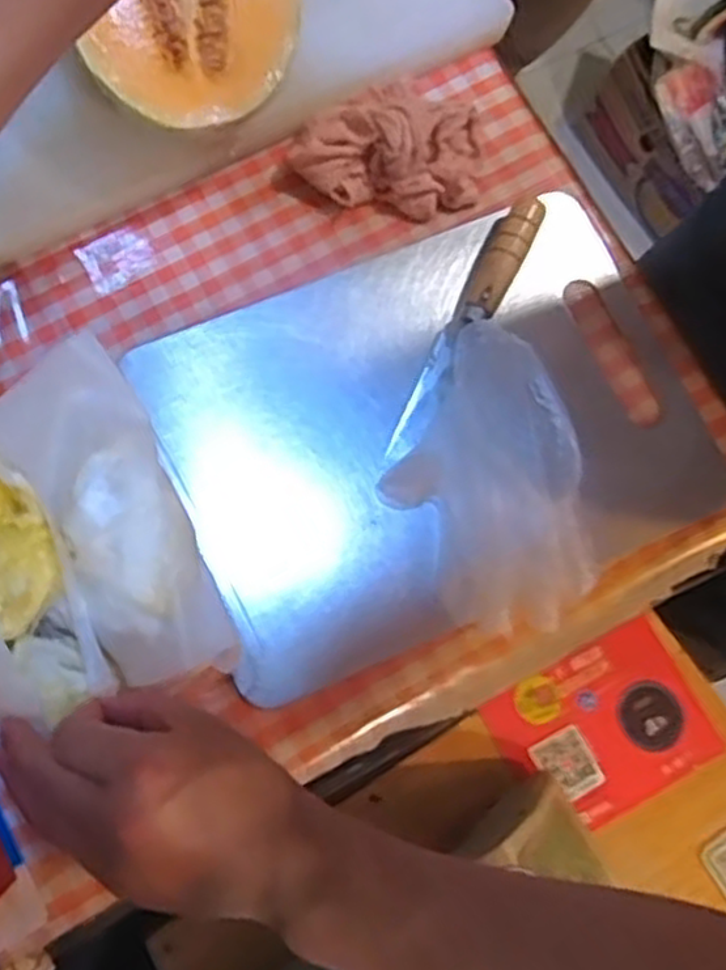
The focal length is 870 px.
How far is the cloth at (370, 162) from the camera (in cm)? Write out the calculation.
Edge pixels: (285, 154), (480, 154)
Real span ≈ 13.1 cm
Span in the image = 480 - 285 = 195 px
Distance from the camera = focal length × real span / span in the image = 870 × 13.1 / 195 = 58.4 cm
